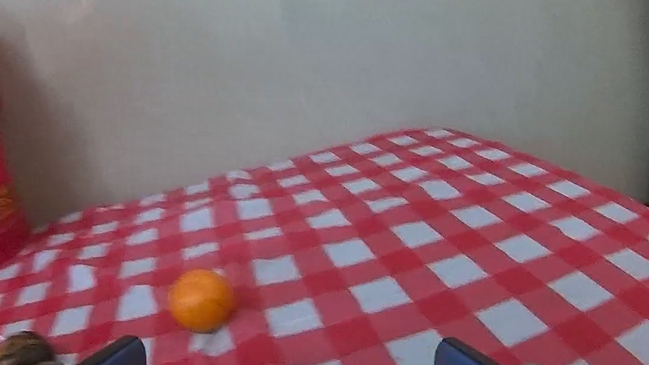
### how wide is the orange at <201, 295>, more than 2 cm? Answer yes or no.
yes

